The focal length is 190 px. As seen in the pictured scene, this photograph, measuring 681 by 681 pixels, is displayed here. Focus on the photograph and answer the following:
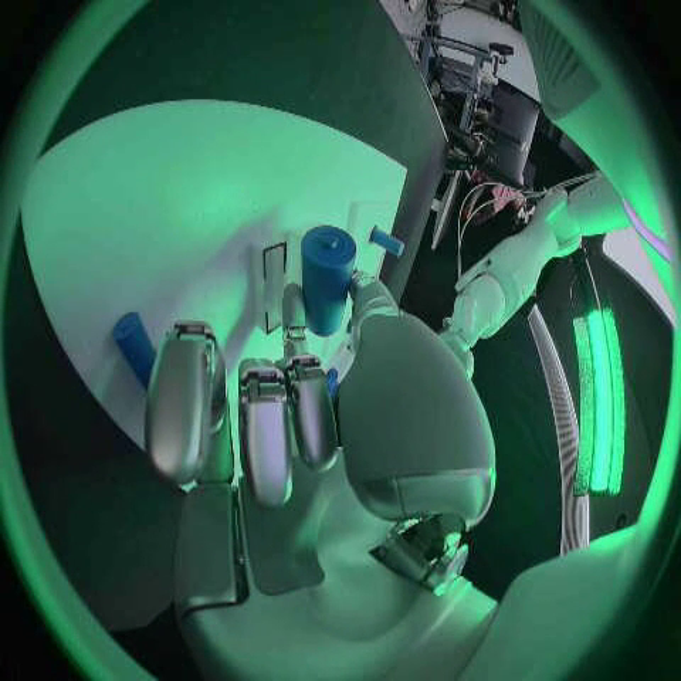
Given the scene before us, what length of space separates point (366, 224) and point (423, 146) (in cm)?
23.9

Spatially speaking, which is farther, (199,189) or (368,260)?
(368,260)

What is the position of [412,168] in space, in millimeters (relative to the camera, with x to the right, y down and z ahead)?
(137, -248, 276)

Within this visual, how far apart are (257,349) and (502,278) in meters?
0.416

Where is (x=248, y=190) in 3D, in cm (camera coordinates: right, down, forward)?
(-4.9, -6.8, 9.0)

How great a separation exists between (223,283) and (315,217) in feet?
0.280

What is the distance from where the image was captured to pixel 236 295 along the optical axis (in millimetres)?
114

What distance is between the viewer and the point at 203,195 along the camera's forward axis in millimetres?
70

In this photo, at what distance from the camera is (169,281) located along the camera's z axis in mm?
73

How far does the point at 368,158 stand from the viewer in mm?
165

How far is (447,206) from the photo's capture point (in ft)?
4.423

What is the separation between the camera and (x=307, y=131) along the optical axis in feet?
0.323

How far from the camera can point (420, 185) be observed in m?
0.358

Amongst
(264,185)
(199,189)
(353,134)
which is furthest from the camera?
(353,134)

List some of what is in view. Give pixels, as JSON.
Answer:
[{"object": "cylinder", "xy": [328, 274]}]

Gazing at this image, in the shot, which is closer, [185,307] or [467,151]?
[185,307]

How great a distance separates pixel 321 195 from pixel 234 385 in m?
0.145

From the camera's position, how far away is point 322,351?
27.6 centimetres
